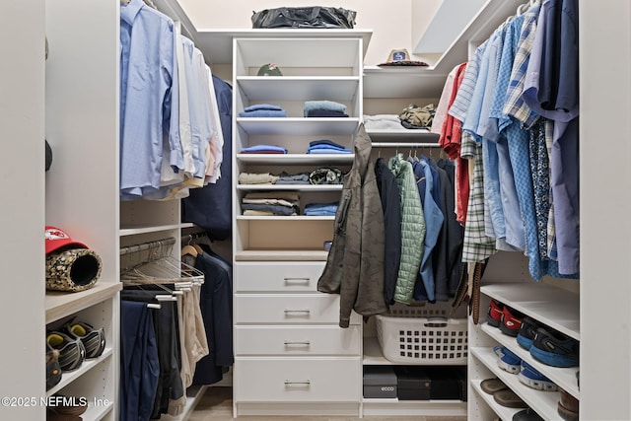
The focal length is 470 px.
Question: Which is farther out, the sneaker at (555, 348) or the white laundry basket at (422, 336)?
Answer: I think the white laundry basket.

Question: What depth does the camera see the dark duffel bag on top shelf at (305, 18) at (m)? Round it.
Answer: About 2.7 m from the camera.

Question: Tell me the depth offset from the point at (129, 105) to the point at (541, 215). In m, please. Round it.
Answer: Roughly -0.3 m.

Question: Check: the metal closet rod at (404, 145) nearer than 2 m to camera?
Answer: no

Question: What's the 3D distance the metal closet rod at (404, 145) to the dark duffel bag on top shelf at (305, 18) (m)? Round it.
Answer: I get 0.9 m.

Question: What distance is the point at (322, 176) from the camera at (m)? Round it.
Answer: The point at (322, 176) sits about 2.8 m away.

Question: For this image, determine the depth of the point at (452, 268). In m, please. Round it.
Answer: Depth: 2.5 m.

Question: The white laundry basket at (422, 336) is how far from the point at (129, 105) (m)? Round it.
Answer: It comes to 1.9 m.

